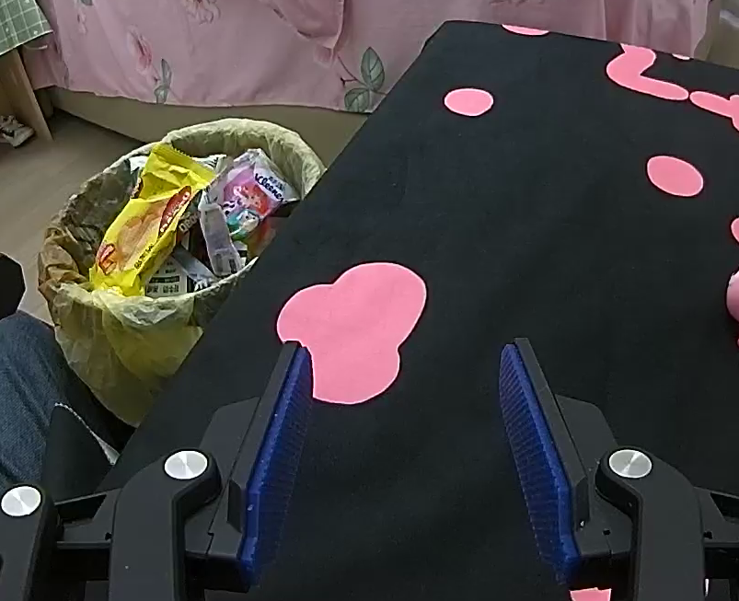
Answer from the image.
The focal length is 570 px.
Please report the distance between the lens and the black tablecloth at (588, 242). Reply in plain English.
Roughly 30.2 cm from the viewpoint.
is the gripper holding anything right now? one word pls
No
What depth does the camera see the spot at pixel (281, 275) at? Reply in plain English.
Looks like 30.3 cm.
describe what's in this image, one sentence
An open black gripper with blue pads is over a black surface with pink blob shapes, with a lined bin full of trash to the left and a pink floral cloth in the background.
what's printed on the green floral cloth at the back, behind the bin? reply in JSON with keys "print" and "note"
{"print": "flowers and leaves", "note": "the floral cloth behind the bin is pink, not green"}
